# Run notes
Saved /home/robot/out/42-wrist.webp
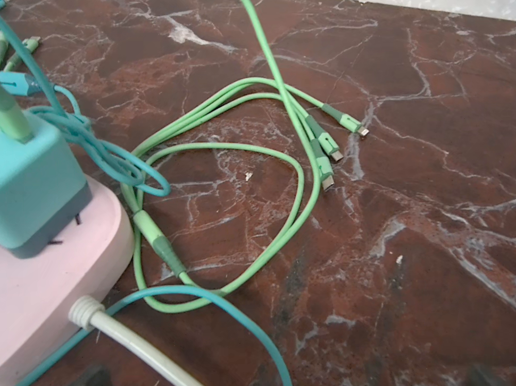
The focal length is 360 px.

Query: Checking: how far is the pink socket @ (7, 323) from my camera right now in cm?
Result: 14.3
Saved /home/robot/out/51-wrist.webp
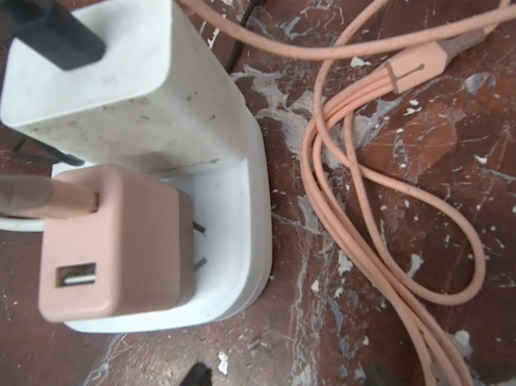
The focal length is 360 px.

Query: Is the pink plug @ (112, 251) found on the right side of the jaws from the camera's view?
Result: no
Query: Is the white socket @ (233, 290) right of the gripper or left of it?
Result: left
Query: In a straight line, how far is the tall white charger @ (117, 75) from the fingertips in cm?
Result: 8.6
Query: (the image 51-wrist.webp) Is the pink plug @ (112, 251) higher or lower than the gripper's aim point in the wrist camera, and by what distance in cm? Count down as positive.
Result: -2.7
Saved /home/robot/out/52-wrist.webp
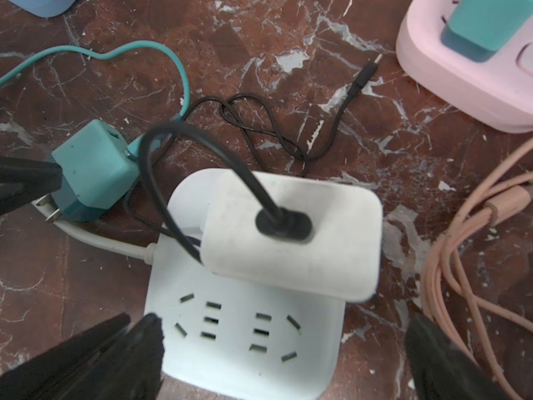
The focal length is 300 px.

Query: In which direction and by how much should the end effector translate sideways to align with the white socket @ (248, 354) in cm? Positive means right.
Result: -1.4
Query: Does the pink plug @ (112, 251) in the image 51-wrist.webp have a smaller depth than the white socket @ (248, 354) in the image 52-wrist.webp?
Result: yes
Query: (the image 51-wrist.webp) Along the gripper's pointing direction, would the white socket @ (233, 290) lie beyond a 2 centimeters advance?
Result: yes
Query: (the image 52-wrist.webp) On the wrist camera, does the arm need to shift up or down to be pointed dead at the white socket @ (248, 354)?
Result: down
